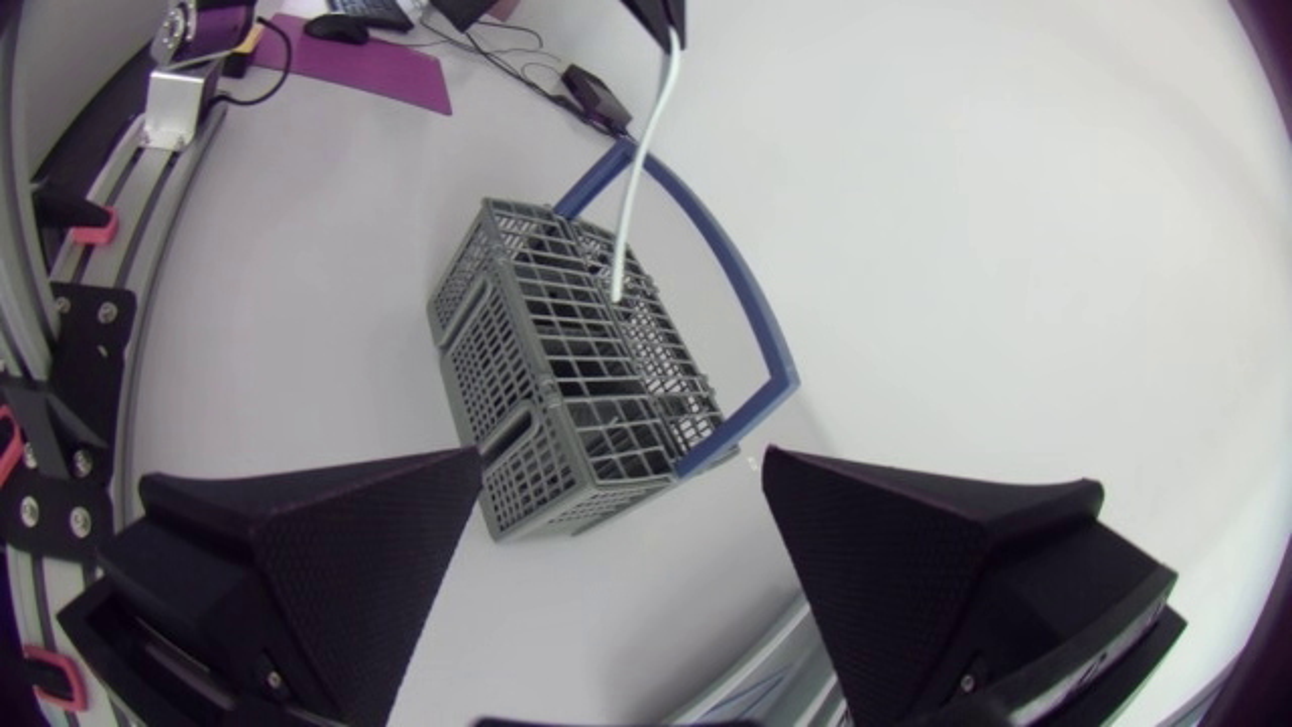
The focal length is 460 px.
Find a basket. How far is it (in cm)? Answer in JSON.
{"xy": [580, 392], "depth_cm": 25.3}
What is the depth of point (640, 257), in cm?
70.4
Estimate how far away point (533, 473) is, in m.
0.250
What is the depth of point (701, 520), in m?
0.430
